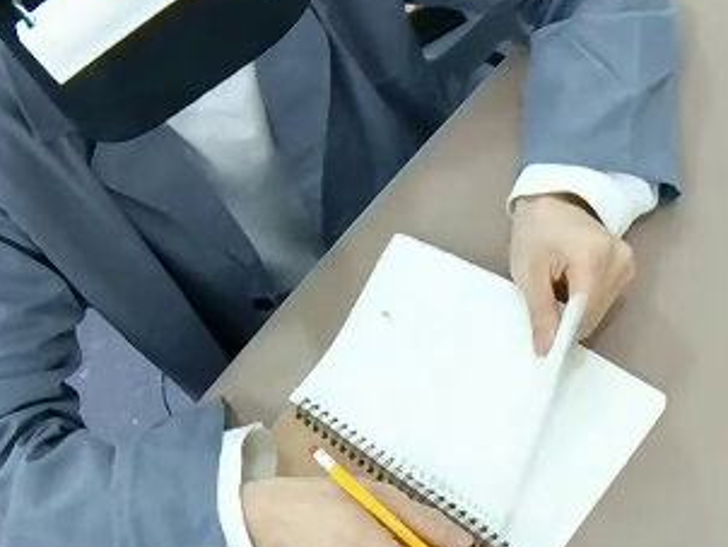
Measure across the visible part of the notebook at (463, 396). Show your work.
True span ≈ 21.2 cm
Opposite edges: (349, 318), (604, 492)
Span in pixels = √((604 − 349)² + (492 − 318)²) = 309 px
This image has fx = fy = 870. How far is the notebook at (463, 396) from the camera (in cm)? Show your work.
Distance = focal length × true span ÷ span in pixels = 870 × 21.2 ÷ 309 = 59.7 cm
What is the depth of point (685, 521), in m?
0.513
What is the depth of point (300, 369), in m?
0.605
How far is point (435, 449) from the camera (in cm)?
55.8
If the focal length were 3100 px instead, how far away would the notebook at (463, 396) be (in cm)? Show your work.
Distance = focal length × true span ÷ span in pixels = 3100 × 21.2 ÷ 309 = 212.7 cm
